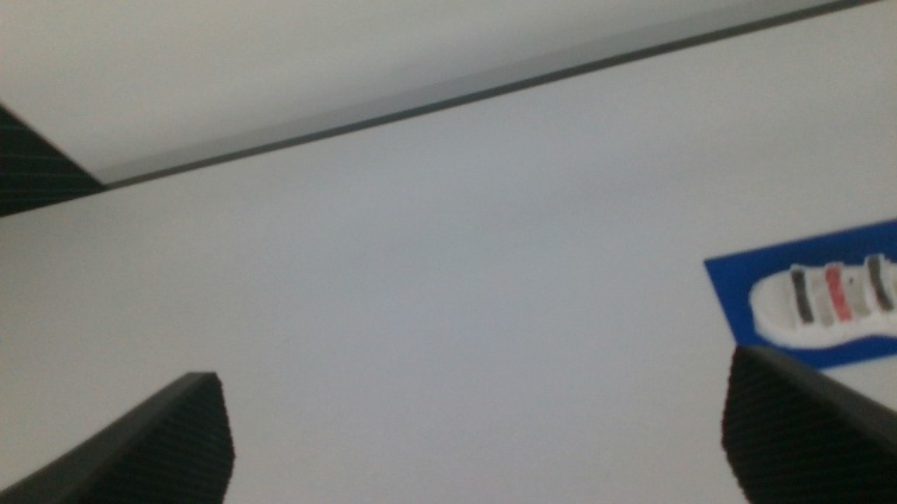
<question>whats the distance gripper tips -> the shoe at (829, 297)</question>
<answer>approx 16.9 in</answer>
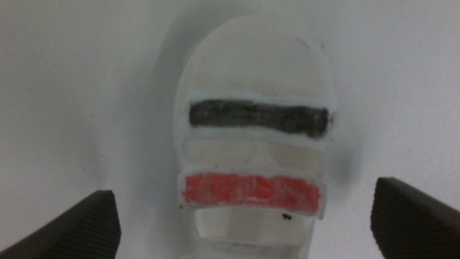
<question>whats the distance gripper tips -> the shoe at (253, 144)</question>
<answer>approx 1.4 in</answer>
